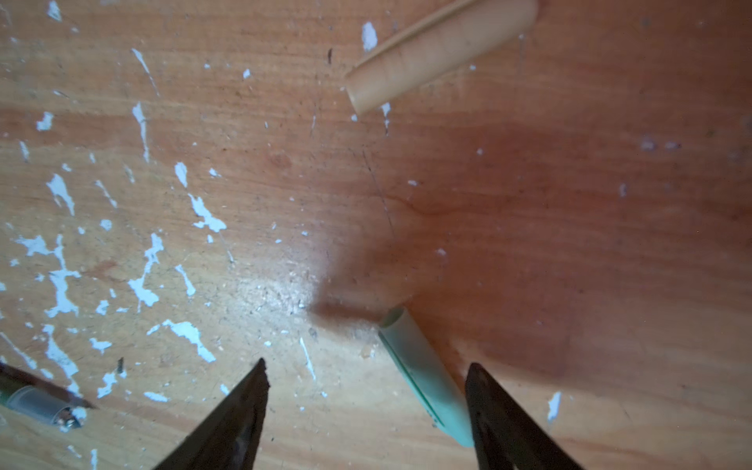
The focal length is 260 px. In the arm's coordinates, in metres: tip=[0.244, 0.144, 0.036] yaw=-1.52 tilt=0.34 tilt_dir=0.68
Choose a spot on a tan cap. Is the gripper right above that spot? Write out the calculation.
Tan cap: at (439, 53)
Where the gripper would land: (374, 342)
Offset right in the picture ≈ 0.022 m
Offset up in the picture ≈ 0.101 m
Picture right, in the arm's axes = (cos(yaw), sin(yaw)) = (cos(-1.52), sin(-1.52)) = (0.051, -0.999)
Picture up, in the arm's axes = (-sin(yaw), cos(yaw)) = (0.999, 0.051)
Move = offset right × picture right + offset up × picture up = 0.022 × (0.051, -0.999) + 0.101 × (0.999, 0.051) = (0.102, -0.017) m
New position = tip + move = (0.244, 0.144) + (0.102, -0.017) = (0.346, 0.127) m
Distance to move = √(0.102² + (-0.017)²) = 0.103 m
Lined up (within 0.02 m)? 0.103 ≥ 0.02, so no
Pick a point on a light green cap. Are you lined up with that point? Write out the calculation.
Light green cap: at (424, 378)
Where the gripper would land: (374, 342)
Offset right in the picture ≈ 0.022 m
Offset up in the picture ≈ -0.007 m
Picture right, in the arm's axes = (cos(yaw), sin(yaw)) = (cos(-1.52), sin(-1.52)) = (0.051, -0.999)
Picture up, in the arm's axes = (-sin(yaw), cos(yaw)) = (0.999, 0.051)
Move = offset right × picture right + offset up × picture up = 0.022 × (0.051, -0.999) + (-0.007) × (0.999, 0.051) = (-0.006, -0.022) m
New position = tip + move = (0.244, 0.144) + (-0.006, -0.022) = (0.238, 0.122) m
Distance to move = √((-0.006)² + (-0.022)²) = 0.023 m
Lined up (within 0.02 m)? 0.023 ≥ 0.02, so no
